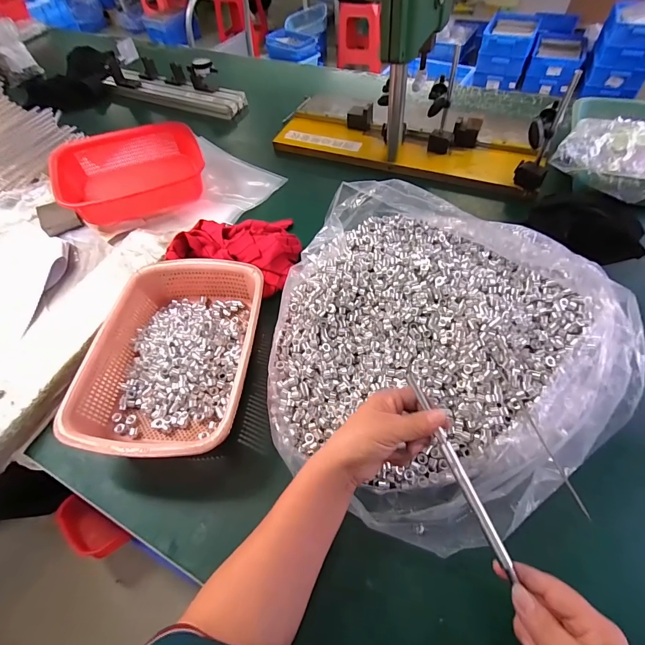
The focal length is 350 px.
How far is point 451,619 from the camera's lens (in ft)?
1.15

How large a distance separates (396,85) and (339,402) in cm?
57.2

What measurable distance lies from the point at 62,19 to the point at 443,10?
7.336 ft

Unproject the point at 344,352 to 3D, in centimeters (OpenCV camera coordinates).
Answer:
(3.1, 4.2, 48.7)

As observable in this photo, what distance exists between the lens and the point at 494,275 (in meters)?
0.51

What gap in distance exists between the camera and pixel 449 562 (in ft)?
1.23

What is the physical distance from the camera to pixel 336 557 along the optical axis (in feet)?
1.25

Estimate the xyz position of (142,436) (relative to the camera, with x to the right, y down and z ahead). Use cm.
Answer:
(-23.9, 15.2, 46.4)

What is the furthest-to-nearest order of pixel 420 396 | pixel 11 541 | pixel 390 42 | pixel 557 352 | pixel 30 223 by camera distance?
pixel 11 541, pixel 30 223, pixel 390 42, pixel 557 352, pixel 420 396

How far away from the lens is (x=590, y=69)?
78.40 inches

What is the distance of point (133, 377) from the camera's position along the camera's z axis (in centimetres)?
49.8

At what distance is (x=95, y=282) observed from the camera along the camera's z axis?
616 mm

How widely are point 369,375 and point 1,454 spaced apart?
1.597 ft

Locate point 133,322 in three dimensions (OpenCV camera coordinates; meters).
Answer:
(-0.288, 0.000, 0.532)

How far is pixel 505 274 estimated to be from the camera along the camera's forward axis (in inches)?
20.65

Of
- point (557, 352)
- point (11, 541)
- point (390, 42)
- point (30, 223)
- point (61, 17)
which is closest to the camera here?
point (557, 352)

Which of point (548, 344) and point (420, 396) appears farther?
point (548, 344)

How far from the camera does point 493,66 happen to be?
7.002 feet

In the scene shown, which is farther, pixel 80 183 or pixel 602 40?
pixel 602 40

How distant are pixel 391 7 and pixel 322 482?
65.6 cm

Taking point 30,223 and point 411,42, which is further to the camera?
point 30,223

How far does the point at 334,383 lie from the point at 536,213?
1.581 feet

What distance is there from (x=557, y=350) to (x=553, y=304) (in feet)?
0.23
